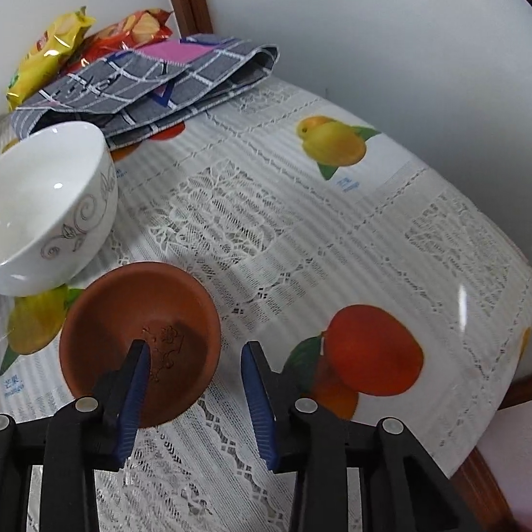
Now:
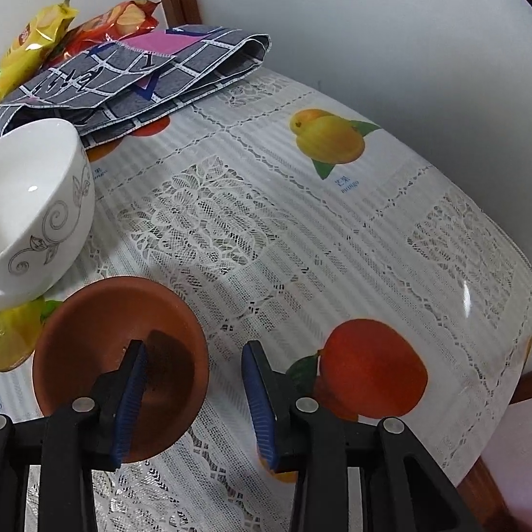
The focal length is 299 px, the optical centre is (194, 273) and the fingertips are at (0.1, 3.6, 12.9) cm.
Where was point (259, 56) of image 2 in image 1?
[268, 66]
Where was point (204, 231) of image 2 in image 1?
[218, 226]
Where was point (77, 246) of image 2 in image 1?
[100, 238]
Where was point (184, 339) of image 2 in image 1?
[198, 321]
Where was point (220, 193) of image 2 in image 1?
[232, 192]
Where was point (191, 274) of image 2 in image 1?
[205, 263]
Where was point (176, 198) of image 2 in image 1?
[192, 197]
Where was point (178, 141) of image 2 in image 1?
[193, 145]
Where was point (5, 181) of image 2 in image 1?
[33, 178]
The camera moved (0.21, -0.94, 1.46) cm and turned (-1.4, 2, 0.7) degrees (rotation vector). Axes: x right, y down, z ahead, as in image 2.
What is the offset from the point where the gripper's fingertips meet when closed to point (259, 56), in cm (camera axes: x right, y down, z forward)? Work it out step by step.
Match in image 1: (268, 66)
Lens distortion: too large to triangulate
Estimated depth ≈ 20.6 cm
Right of the camera ≈ 5.7 cm
Down from the camera ≈ -19.1 cm
From the fingertips = (right, down, depth) - fingertips = (5.7, -19.1, 20.6) - (0.1, 3.6, 12.9) = (5.6, -22.7, 7.7) cm
Is that point where the fingertips would close? no
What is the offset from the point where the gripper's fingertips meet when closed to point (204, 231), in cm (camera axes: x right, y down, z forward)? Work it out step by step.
Match in image 1: (218, 226)
Lens distortion: small
Without the rotation = (218, 226) rotated by (1.4, -2, -0.7) degrees = (207, 218)
Disparity in y = 218 - 231 = -13 px
Pixels from centre = 218 - 273 = -55 px
Depth = (focal length × move down - pixels from centre × move ahead) / disparity = (299 × (-0.94) - (-55) × 1.46) / (-13) = (-281.06 - (-80.3)) / (-13) = -200.76 / (-13) = 15.4 cm
Right of the camera = (x - centre x) × depth / focal length = (204 - 194) × 15.4 / 299 = 0.5 cm
Down from the camera = (y - centre y) × depth / focal length = (231 - 273) × 15.4 / 299 = -2.2 cm
From the fingertips = (right, down, depth) - fingertips = (0.5, -2.2, 15.4) - (0.1, 3.6, 12.9) = (0.4, -5.8, 2.5) cm
Is that point where the fingertips would close? no
